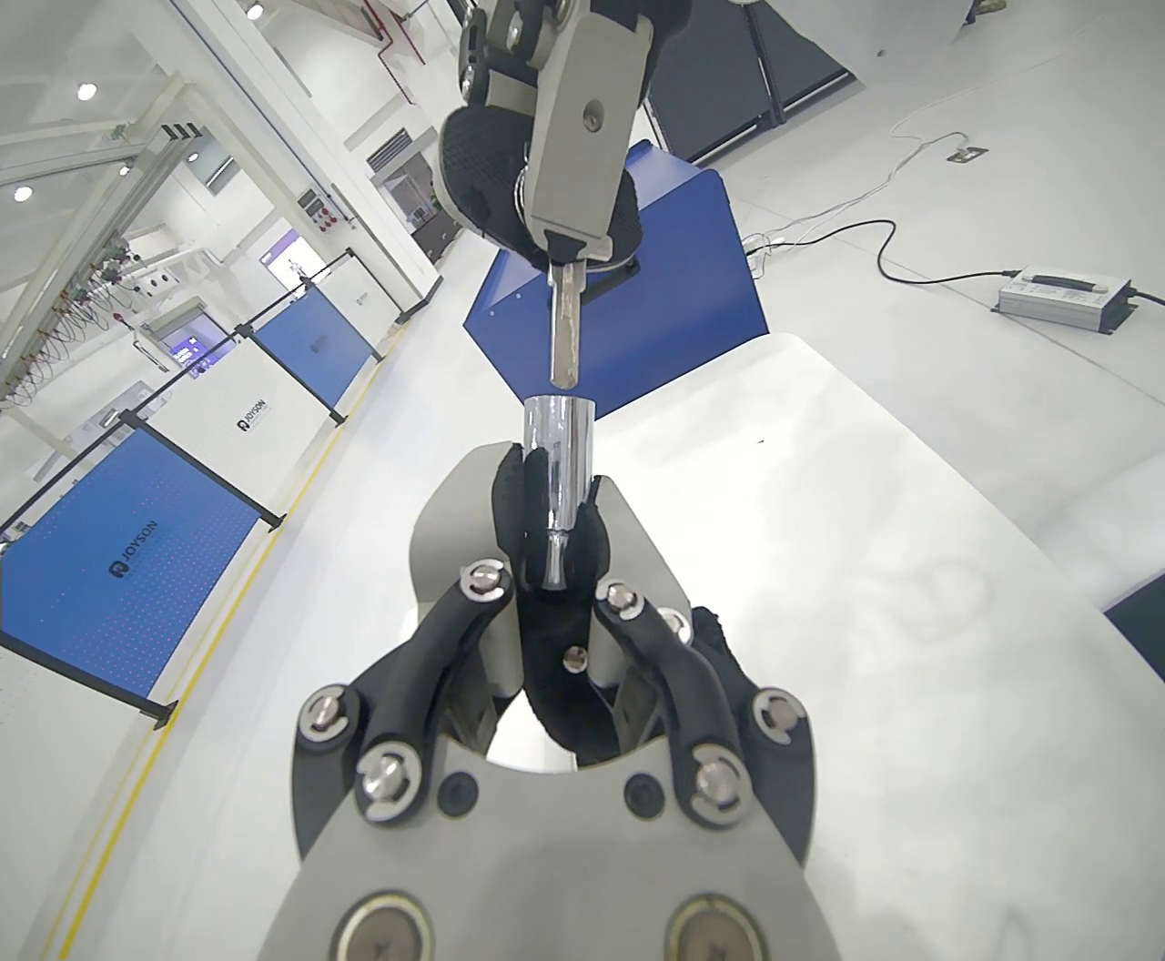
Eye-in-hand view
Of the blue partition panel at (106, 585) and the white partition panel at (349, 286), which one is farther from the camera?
The white partition panel

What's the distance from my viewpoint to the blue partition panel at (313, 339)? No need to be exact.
4479 millimeters

